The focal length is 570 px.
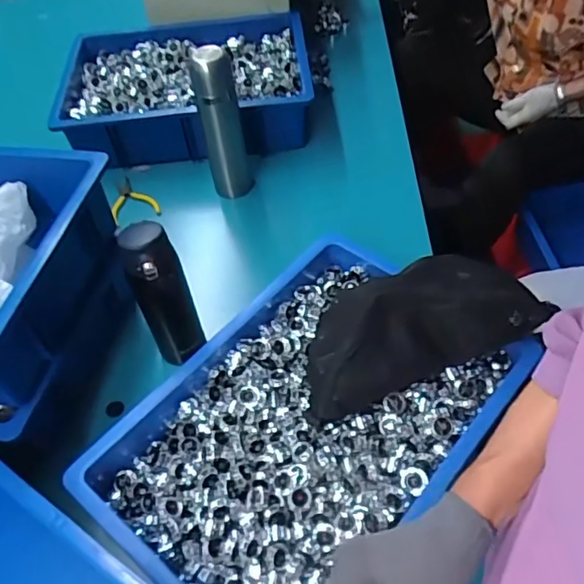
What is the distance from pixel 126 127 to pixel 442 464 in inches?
27.15

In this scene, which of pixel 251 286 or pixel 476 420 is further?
pixel 251 286

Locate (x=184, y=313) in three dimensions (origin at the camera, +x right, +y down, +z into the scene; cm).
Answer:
(-13.5, 2.6, 71.0)

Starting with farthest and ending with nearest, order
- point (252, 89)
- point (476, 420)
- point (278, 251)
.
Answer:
point (278, 251), point (252, 89), point (476, 420)

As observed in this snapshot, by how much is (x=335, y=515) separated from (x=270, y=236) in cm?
76.5

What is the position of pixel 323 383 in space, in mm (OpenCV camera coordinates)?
(33, 97, 597)

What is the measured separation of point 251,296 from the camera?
1346 mm

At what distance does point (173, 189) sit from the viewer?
102.6 centimetres

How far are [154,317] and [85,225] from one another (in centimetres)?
13.7

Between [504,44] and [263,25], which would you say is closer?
[263,25]

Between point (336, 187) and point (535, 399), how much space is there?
911 millimetres

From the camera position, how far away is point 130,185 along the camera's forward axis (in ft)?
3.284

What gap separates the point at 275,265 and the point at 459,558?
975 mm

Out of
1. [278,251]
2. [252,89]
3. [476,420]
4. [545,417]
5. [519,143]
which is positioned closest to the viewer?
[545,417]

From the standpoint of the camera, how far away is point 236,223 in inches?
45.60

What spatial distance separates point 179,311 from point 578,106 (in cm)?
93.0

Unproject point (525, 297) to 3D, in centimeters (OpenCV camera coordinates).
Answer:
(25.0, 0.6, 60.5)

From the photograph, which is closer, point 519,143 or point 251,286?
point 519,143

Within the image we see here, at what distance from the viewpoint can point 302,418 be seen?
0.645 metres

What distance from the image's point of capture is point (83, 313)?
681 millimetres

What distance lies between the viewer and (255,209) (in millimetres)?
1153

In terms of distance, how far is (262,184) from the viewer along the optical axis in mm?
1111

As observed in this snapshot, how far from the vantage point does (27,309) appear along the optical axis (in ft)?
1.822
